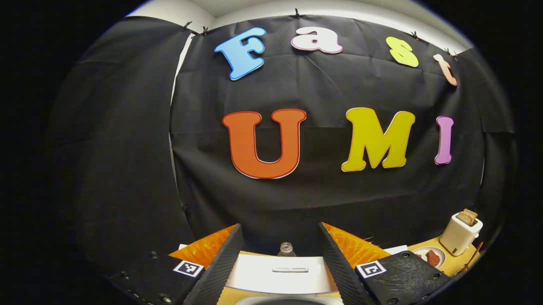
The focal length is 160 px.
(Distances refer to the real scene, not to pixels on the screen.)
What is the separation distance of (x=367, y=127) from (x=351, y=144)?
10.0 centimetres

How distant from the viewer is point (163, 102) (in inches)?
22.23

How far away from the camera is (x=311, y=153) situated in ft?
1.90

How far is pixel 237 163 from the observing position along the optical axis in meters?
0.62

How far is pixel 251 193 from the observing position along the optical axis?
2.014 ft

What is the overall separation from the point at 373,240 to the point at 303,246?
0.35 metres

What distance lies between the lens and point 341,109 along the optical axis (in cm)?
53.7

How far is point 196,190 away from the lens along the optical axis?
655 mm

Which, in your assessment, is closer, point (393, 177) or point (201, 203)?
point (393, 177)

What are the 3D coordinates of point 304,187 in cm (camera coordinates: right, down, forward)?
(12.6, 15.1, 58.9)

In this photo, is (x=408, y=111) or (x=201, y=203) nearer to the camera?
(x=408, y=111)

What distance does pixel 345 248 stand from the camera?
0.09 m

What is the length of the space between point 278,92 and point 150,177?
2.120 ft

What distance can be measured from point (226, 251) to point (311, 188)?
21.00 inches

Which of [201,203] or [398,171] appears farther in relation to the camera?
[201,203]

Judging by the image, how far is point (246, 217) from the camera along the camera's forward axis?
62.5 cm

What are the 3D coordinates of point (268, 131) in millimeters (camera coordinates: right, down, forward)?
(-12, -88, 593)

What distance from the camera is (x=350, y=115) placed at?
530 millimetres

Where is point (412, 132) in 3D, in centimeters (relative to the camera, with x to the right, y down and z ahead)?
(59.3, -11.4, 48.3)

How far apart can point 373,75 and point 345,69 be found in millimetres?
125

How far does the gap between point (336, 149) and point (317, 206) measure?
0.27 metres
